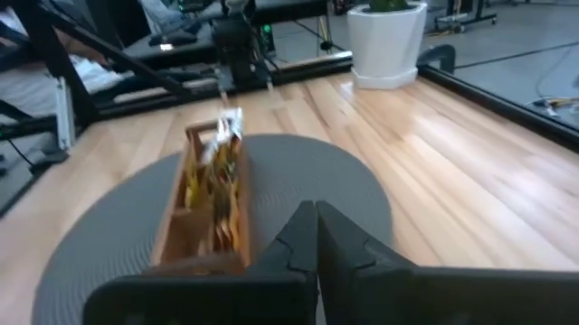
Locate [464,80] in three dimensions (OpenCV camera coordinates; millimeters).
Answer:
(313, -148, 510)

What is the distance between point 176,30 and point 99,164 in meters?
0.718

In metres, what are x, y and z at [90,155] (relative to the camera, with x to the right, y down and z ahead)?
(-0.355, -0.017, 0.524)

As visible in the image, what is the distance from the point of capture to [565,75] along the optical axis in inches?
97.88

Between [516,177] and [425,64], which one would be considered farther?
[425,64]

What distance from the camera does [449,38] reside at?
13.116 feet

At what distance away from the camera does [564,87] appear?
7.559 ft

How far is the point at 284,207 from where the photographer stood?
1.086ft

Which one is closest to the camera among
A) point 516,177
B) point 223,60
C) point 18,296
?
point 18,296

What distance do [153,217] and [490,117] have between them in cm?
48.8

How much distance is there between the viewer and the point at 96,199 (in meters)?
0.401

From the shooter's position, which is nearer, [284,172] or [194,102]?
[284,172]

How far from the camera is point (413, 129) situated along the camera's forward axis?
0.435m

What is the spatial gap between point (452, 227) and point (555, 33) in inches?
182.93

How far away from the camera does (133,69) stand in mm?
617

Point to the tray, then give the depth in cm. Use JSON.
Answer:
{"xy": [204, 212], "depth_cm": 26.8}

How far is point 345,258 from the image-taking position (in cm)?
6.6

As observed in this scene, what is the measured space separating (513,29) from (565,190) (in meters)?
4.847
